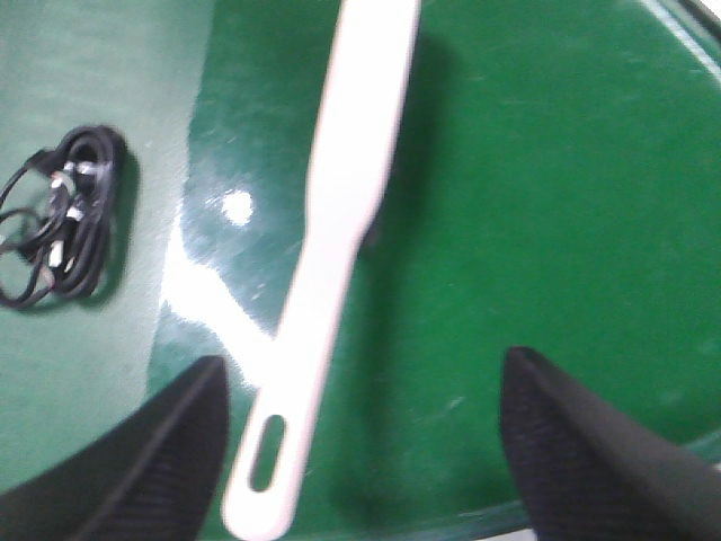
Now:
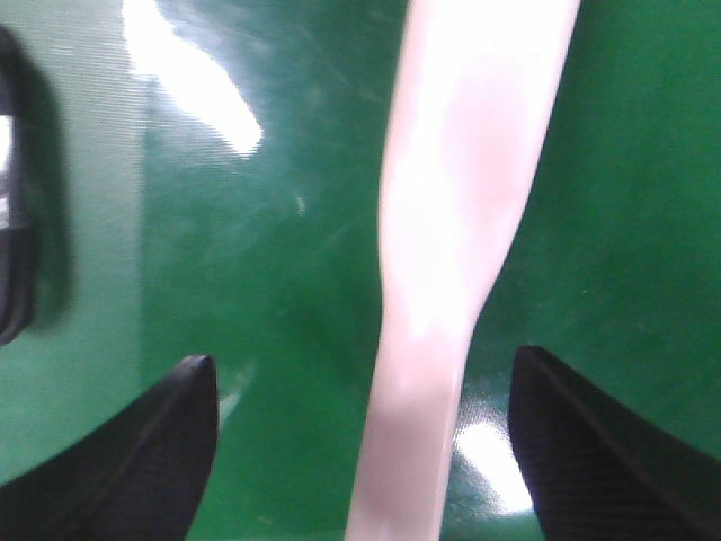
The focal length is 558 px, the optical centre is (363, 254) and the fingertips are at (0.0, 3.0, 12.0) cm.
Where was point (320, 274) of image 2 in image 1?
[280, 271]
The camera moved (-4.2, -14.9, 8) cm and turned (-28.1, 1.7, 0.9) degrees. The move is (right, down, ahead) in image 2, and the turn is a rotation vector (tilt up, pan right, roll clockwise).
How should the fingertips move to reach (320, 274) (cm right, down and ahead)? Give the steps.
Match in image 1: (280, 271)
Lens distortion: small
Without the rotation = (280, 271) rotated by (28.1, -1.7, -0.9) degrees = (250, -21)
Shift in y = -21 − 274 = -295 px
Pixels from centre = -21 − 254 = -275 px
Depth = (focal length × move down − pixels from centre × move ahead) / shift = (558 × (-14.9) − (-275) × 8) / (-295) = (-8314.2 − (-2200)) / (-295) = -6114.2 / (-295) = 20.7 cm
Right of the camera = (x − centre x) × depth / focal length = (320 − 363) × 20.7 / 558 = -1.6 cm
Down from the camera = (y − centre y) × depth / focal length = (274 − 254) × 20.7 / 558 = 0.7 cm
Offset = (right, down, depth) − fingertips = (-1.6, 0.7, 20.7) − (0.0, 3.0, 12.0) = (-1.6, -2.3, 8.7) cm
Between the fingers? no
